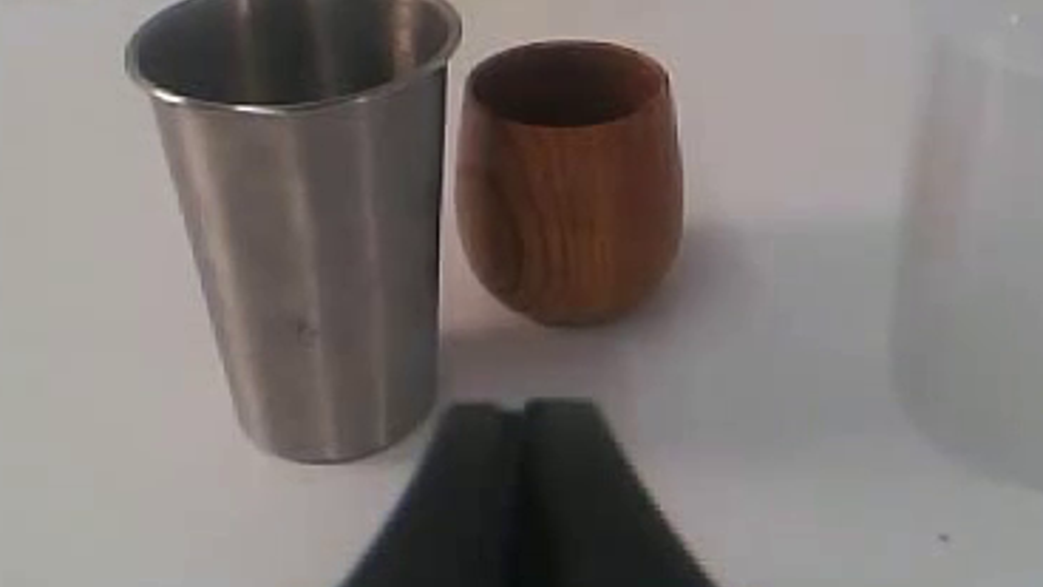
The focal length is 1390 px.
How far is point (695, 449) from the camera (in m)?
0.408
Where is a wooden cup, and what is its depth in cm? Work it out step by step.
Position in the image: (568, 140)
Edges: (569, 41), (569, 324)
Span in the image = 324 - 41 = 283 px
Actual span ≈ 9.4 cm
Depth = focal length × actual span / span in the image = 1390 × 9.4 / 283 = 46.2 cm
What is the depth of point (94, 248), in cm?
51.5
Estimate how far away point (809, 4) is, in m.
0.699
